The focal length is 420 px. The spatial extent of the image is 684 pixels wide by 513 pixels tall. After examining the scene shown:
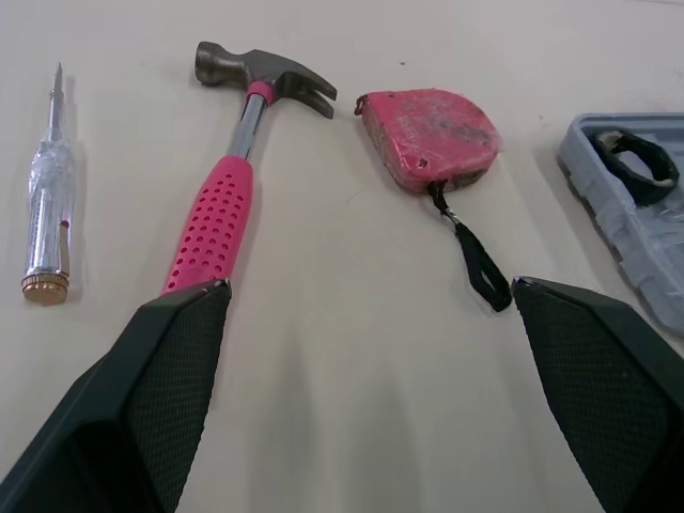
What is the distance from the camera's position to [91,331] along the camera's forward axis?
13.5 centimetres

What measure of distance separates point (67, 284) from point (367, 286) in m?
0.103

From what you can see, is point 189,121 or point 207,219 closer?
point 207,219

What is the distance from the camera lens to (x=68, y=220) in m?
0.156

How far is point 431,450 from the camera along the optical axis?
13.2 centimetres

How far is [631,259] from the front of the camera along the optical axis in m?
0.173

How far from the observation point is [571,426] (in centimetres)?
7.8

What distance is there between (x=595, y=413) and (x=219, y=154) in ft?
0.551

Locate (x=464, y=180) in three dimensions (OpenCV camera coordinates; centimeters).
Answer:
(5.7, -3.5, 19.1)

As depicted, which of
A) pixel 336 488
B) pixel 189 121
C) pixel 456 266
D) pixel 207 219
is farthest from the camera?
pixel 189 121

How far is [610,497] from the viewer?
2.63 inches

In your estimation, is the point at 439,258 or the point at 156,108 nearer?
the point at 439,258

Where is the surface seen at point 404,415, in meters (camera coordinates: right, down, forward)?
(0.021, 0.052, 0.137)

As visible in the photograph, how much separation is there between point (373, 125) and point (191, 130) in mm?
85

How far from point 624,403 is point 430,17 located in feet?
0.962

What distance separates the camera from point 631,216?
0.172 m

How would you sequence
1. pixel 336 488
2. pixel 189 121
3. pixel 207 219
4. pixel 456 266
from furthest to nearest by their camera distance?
pixel 189 121
pixel 456 266
pixel 207 219
pixel 336 488

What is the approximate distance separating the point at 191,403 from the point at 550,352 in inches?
2.78

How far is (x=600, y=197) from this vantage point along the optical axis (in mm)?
188

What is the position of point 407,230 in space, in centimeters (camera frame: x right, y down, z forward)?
(2.9, -1.2, 17.9)

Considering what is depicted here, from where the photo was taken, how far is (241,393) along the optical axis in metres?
0.133

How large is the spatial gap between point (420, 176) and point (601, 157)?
3.66 inches

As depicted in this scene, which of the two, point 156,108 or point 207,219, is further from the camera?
point 156,108
